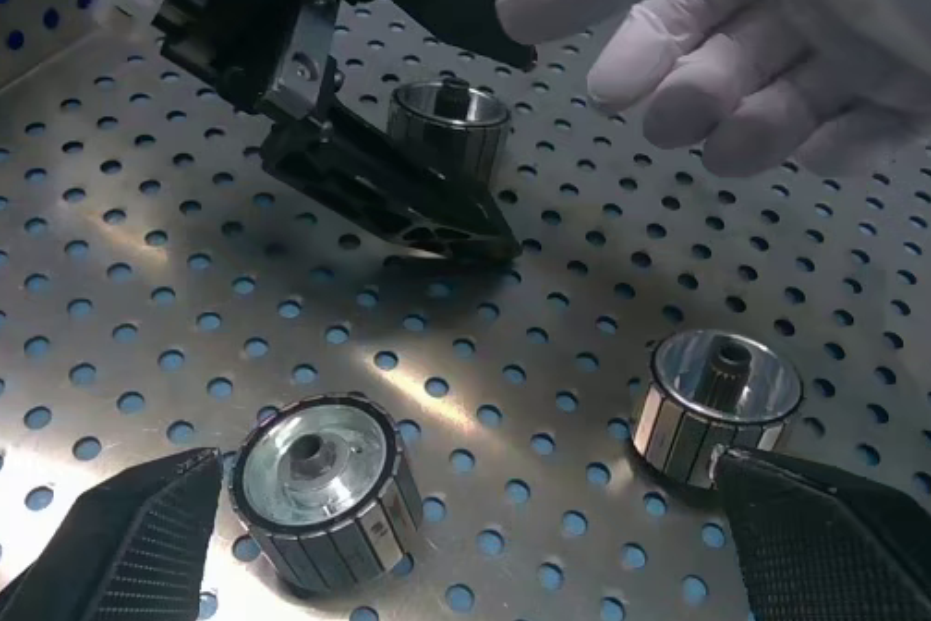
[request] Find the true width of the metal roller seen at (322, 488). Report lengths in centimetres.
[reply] ~4.0 cm.
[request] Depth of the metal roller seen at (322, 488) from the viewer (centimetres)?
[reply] ~16.9 cm.
